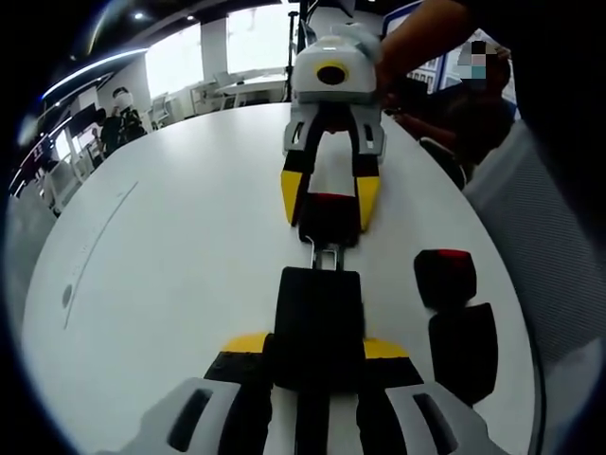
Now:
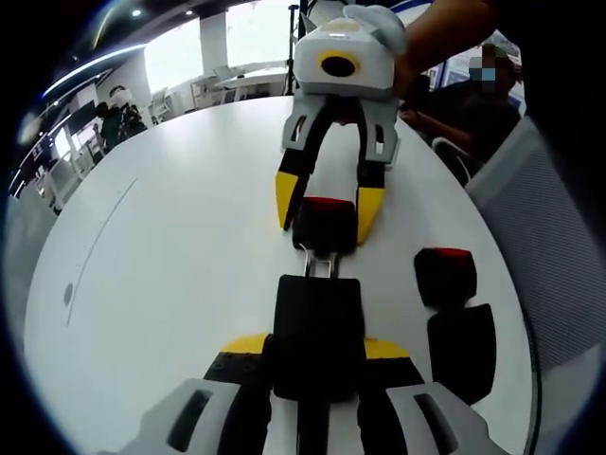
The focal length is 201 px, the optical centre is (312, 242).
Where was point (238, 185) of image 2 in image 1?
[238, 187]
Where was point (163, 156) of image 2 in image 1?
[163, 160]
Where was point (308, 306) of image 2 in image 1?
[309, 303]
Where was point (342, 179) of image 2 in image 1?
[341, 182]
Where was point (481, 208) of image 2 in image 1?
[478, 209]
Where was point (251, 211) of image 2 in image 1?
[251, 213]
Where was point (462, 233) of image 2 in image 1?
[460, 234]
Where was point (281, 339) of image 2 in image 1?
[282, 337]
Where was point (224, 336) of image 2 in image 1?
[225, 335]
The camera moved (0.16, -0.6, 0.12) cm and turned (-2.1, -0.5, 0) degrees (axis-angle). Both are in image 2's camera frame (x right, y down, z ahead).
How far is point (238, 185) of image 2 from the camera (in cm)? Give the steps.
In image 1: (238, 187)
Lens distortion: too large to triangulate
Depth by eye ≈ 22.6 cm
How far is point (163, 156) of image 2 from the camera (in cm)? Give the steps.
In image 1: (163, 160)
Lens distortion: too large to triangulate
Depth by eye ≈ 30.4 cm
